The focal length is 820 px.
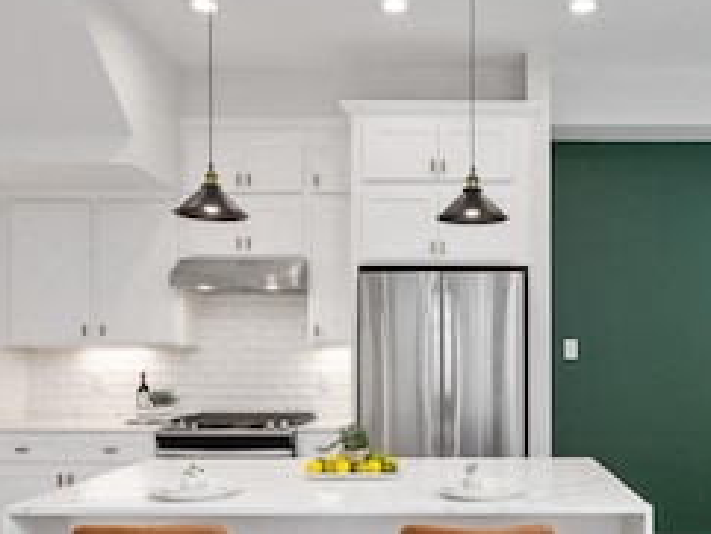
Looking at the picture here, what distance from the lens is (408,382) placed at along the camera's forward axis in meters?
4.44

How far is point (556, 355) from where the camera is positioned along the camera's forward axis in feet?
17.1

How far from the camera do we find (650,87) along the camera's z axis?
16.4 feet

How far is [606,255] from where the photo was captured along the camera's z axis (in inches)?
206

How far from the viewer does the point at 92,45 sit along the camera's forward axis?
4222 mm

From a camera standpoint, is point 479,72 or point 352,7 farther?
point 479,72

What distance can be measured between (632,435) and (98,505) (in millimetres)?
3714

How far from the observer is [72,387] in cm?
544

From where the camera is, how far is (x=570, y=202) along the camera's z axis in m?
5.30

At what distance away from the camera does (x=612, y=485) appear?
8.13 ft

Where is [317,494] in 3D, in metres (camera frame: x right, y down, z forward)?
(-0.10, 0.68, 2.44)

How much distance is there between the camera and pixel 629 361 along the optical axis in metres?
5.14

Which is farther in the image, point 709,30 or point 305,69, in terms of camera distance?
point 305,69

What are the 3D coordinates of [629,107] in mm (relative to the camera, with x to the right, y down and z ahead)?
(1705, -966, 5005)

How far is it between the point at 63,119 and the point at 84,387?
67.6 inches

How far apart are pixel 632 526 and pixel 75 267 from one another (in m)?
3.94

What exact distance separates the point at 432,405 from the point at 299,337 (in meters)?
1.20

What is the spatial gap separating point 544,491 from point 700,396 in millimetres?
3134

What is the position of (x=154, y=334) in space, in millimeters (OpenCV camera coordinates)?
(-1172, 433, 5153)

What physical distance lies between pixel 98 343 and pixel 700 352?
3757 millimetres
